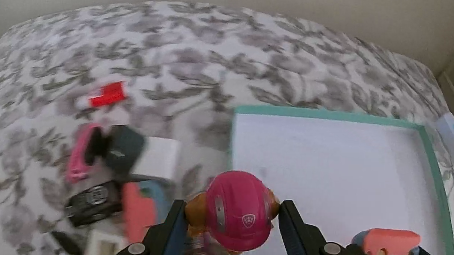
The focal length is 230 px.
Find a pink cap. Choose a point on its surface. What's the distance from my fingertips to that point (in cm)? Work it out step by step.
Where the fingertips would meet: at (231, 207), depth ≈ 13.1 cm
Pink cap: at (237, 199), depth ≈ 10.0 cm
Forward = object depth − fingertip depth = 10.0 − 13.1 = -3.1 cm
Right of the fingertips ≈ 0.3 cm
Down from the fingertips ≈ -1.2 cm
Straight-line distance = √(forward² + right² + down²) = √((-3.1)² + 0.3² + (-1.2)²) = 3.3 cm
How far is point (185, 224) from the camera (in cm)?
10.6
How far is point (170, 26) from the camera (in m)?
0.346
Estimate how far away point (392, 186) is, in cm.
23.2
